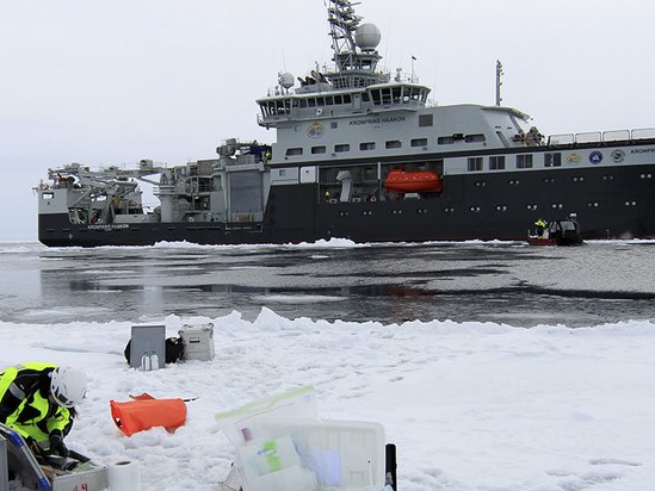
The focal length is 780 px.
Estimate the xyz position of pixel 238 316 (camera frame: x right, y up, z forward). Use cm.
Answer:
(-125, -99, 1076)

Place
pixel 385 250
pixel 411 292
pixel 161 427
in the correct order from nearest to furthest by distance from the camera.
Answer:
1. pixel 161 427
2. pixel 411 292
3. pixel 385 250

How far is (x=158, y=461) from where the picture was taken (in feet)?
15.3

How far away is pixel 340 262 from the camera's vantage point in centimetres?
2893

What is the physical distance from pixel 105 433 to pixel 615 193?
40206mm

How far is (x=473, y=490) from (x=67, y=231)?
52083mm

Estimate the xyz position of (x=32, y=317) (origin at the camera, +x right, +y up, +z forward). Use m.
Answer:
(-5.33, -1.30, 13.51)

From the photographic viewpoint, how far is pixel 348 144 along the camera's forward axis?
1791 inches

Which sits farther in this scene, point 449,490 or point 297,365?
point 297,365

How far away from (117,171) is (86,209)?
3.76 meters

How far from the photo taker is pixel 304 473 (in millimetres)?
3266

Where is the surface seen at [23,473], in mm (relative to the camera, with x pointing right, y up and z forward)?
(-1591, -1197, 3861)

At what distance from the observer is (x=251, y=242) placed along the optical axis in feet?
158

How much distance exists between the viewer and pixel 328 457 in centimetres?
334

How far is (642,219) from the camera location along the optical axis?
42.0m

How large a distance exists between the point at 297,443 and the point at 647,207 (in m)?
41.7

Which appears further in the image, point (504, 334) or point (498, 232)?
point (498, 232)

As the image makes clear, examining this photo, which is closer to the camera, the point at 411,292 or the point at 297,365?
the point at 297,365

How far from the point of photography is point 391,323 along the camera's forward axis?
1184cm

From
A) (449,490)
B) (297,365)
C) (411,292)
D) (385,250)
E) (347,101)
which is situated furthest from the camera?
(347,101)

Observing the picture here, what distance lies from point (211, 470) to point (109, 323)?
7.31m

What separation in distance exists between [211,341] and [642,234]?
1497 inches

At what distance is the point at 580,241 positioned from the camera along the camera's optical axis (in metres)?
39.4
